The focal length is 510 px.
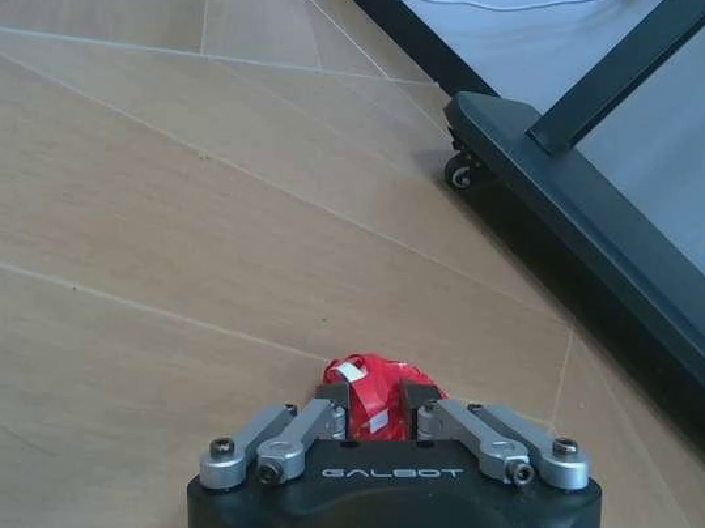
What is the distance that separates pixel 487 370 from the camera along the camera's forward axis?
0.369 m

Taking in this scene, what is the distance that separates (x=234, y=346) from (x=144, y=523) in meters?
0.089

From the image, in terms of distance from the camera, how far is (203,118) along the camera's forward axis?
1.182 feet

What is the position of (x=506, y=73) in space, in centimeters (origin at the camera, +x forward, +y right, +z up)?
(91.6, 27.3, 33.7)

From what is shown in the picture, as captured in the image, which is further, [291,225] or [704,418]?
[704,418]

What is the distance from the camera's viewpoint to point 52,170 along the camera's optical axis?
0.793ft

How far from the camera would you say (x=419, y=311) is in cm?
36.7

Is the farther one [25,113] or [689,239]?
[689,239]

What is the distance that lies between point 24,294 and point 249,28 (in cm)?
43.3

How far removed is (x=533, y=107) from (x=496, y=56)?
112 mm

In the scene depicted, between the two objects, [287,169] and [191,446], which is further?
[287,169]

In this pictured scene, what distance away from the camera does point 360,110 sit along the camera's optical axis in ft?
1.910

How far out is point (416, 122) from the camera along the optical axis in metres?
0.699

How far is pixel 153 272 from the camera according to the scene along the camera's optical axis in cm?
23.8

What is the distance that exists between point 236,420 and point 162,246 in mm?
96

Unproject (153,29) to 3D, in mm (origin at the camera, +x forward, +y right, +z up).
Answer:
(404, -156, 185)

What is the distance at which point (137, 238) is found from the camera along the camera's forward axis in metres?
0.247
